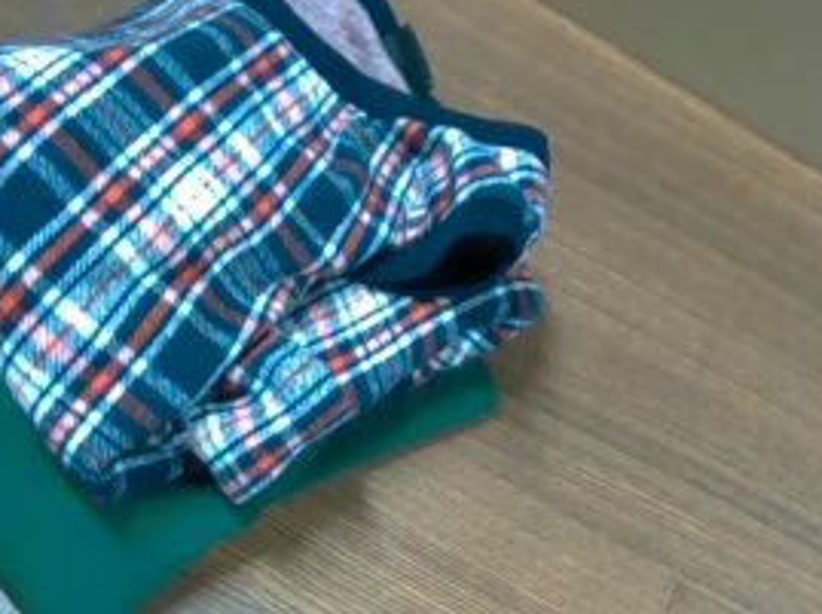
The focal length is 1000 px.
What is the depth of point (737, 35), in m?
0.552
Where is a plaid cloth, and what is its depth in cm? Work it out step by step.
Pixel: (230, 230)
Endpoints: (125, 18), (362, 407)
Size in the image = √((362 − 125)² + (407 − 18)²) = 456 px
Real size ≈ 16.8 cm
Distance = focal length × real size ÷ size in the image = 1000 × 16.8 ÷ 456 = 36.8 cm
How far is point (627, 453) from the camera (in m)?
0.470
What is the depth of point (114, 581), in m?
0.346
